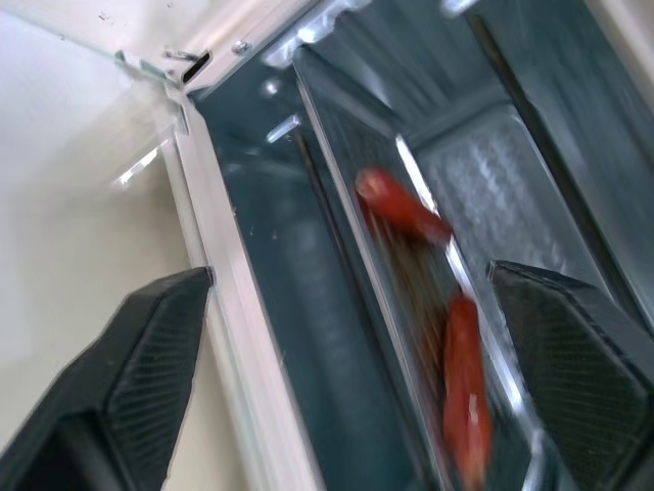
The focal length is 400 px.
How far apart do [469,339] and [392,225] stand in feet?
0.249

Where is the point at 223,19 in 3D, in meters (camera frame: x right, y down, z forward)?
(-0.047, -0.108, 0.192)

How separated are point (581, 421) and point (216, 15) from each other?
20.8 cm

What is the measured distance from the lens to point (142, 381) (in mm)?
64

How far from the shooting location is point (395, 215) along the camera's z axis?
0.758 ft

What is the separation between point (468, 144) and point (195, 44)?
0.871ft

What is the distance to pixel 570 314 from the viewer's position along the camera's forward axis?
7.0 centimetres

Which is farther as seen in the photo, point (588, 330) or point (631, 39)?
point (631, 39)

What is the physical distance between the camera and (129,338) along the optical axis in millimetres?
65

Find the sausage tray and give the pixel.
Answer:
(429,266)

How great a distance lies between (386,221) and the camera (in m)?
0.230

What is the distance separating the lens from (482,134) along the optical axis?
0.366 metres

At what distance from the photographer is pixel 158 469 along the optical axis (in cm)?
6.8

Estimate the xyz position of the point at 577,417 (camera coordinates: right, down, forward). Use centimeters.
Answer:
(4.4, 3.0, 6.8)

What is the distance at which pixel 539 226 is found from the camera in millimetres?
340

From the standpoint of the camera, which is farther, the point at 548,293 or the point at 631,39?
the point at 631,39

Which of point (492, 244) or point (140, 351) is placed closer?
point (140, 351)

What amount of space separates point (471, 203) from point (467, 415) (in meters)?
0.234
